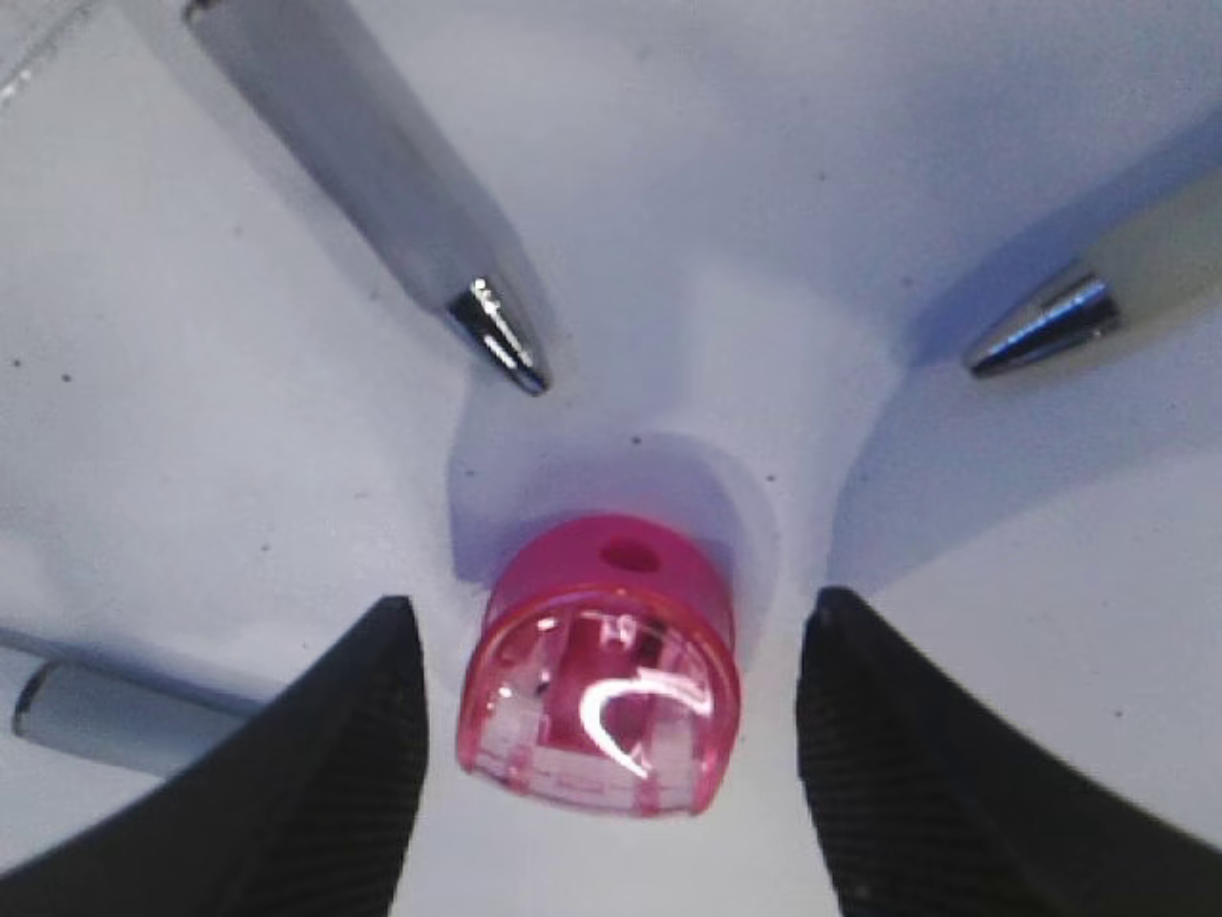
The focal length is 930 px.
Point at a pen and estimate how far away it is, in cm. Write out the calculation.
Location: (287, 62)
Edge pixels: (347, 215), (420, 153)
Size in pixels = √((420 − 347)² + (215 − 153)²) = 96 px
Physical size ≈ 1.1 cm
Depth = focal length × physical size ÷ size in pixels = 930 × 1.1 ÷ 96 = 10.7 cm
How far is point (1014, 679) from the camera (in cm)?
13.6
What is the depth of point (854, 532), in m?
0.128
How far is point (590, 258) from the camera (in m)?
0.115
